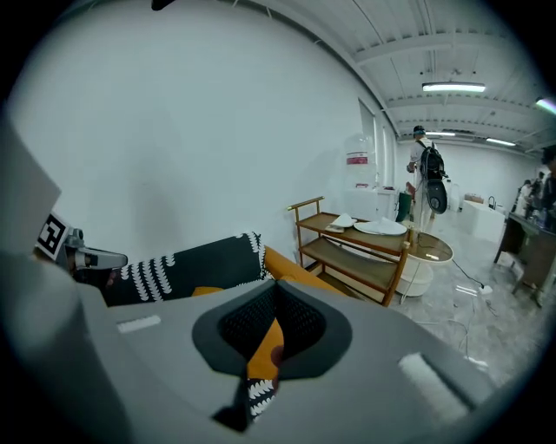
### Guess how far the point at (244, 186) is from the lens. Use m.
0.742m

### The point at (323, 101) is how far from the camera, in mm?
987mm

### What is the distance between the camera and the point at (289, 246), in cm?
104.7cm

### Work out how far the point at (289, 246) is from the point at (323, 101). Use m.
1.409m

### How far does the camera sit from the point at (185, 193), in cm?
56.5cm

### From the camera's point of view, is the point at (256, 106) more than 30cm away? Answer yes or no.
yes

